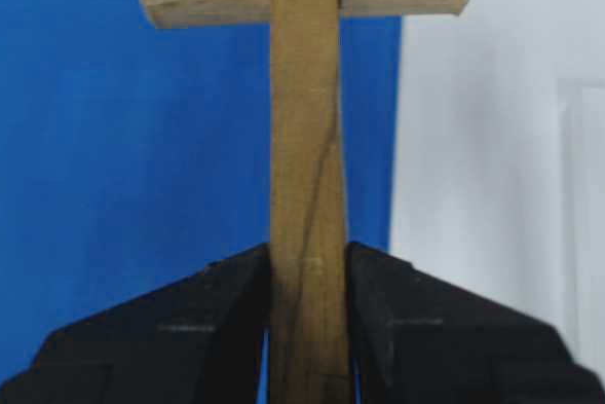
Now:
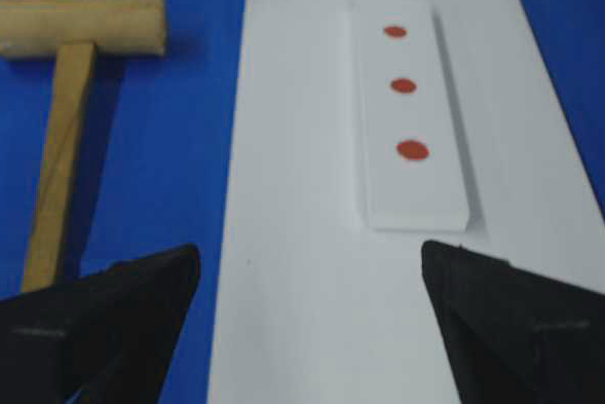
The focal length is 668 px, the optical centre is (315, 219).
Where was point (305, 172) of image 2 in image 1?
out of view
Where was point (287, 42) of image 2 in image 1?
[453, 203]
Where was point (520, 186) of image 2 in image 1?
out of view
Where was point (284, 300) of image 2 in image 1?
out of view
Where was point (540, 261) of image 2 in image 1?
out of view
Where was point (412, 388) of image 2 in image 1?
out of view
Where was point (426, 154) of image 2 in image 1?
out of view
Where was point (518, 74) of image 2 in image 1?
out of view
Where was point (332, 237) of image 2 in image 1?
out of view
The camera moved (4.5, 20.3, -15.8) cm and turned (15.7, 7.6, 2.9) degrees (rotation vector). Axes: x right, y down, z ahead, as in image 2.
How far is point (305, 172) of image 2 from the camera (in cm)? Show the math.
In image 1: out of view, so can't triangulate
Depth by eye ≈ 40.2 cm
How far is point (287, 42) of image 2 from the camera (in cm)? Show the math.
In image 1: (453, 203)
Lens distortion: small
Without the rotation = (453, 203) rotated by (-15.7, -7.6, -2.9) degrees = (369, 383)
Parallax in y = 383 - 42 = 341 px
Pixels from centre = 383 - 219 = 164 px
Depth = (focal length × move down - pixels from centre × move ahead) / parallax = (668 × 20.3 - 164 × (-15.8)) / 341 = (13560.4 - (-2591.2)) / 341 = 16151.6 / 341 = 47.4 cm
